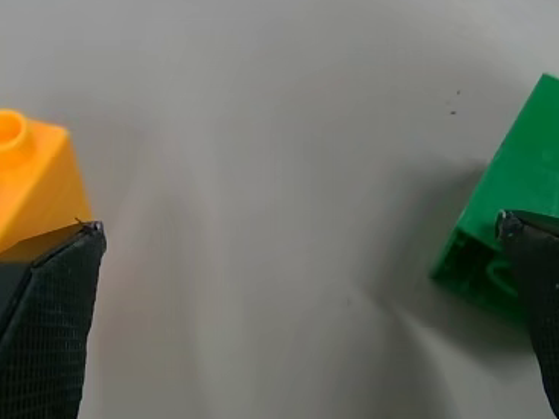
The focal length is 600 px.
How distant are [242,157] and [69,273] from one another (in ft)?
0.217

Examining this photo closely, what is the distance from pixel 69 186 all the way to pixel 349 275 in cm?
6.0

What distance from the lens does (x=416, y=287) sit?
12.8cm

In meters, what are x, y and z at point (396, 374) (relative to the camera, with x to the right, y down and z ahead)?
(0.022, 0.032, 0.117)

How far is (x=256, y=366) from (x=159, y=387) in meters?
0.019

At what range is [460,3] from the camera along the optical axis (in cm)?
18.9

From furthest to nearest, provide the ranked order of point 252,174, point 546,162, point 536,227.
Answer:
point 252,174
point 546,162
point 536,227

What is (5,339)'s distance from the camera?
0.063 metres

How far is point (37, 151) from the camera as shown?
0.324 feet

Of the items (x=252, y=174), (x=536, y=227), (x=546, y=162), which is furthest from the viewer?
(x=252, y=174)

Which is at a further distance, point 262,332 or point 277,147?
point 277,147

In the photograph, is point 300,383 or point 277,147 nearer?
point 300,383

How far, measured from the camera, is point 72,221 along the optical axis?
0.112 metres

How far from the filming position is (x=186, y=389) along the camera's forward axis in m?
0.113

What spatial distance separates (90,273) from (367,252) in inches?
2.43

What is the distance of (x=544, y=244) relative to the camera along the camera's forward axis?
8.9 centimetres

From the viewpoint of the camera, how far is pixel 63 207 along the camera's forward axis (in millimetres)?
108

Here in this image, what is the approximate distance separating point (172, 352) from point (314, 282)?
3.3 centimetres

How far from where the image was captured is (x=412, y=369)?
0.386ft

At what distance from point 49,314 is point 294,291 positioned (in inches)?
2.31

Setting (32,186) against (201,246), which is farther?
(201,246)

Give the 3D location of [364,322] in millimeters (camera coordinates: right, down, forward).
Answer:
(17, 23, 123)

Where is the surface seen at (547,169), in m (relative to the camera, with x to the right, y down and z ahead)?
(0.050, -0.008, 0.115)
